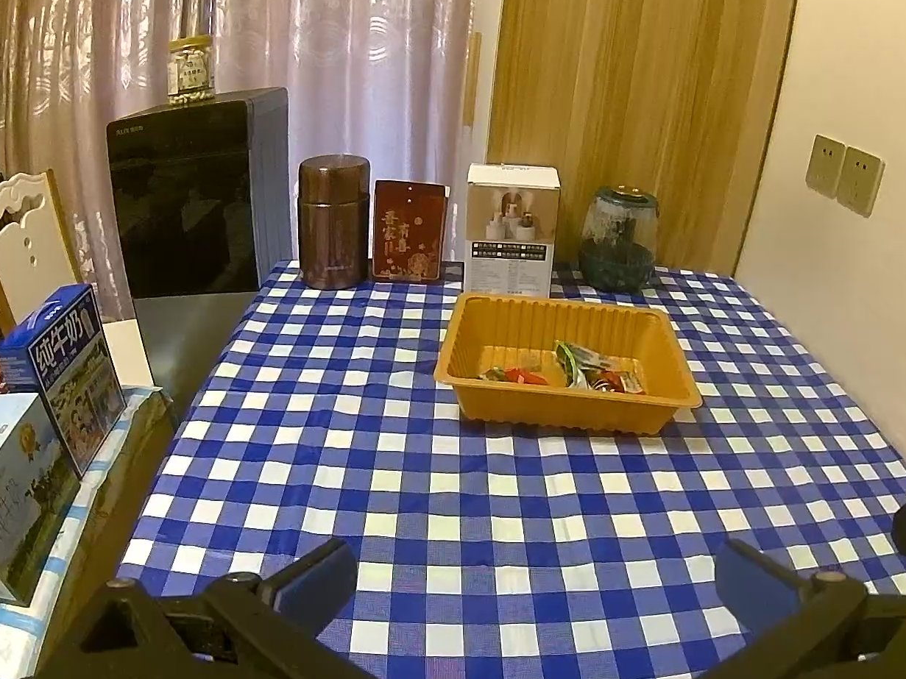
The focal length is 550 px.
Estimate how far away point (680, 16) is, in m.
0.71
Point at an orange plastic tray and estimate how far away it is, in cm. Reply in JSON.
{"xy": [511, 404], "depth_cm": 56.4}
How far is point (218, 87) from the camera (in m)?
1.28
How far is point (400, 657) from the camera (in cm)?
35.5
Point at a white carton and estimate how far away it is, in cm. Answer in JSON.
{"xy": [511, 227], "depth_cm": 76.7}
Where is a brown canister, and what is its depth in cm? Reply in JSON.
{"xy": [333, 220], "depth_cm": 73.3}
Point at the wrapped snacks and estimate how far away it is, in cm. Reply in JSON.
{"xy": [578, 371], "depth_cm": 64.0}
